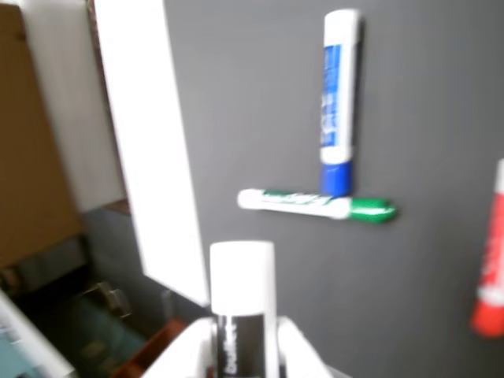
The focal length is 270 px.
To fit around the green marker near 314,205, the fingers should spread 0.02 m.
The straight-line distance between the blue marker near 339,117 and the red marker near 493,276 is 0.13 m.
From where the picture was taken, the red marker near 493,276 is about 0.16 m away.
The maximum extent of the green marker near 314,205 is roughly 0.15 m.
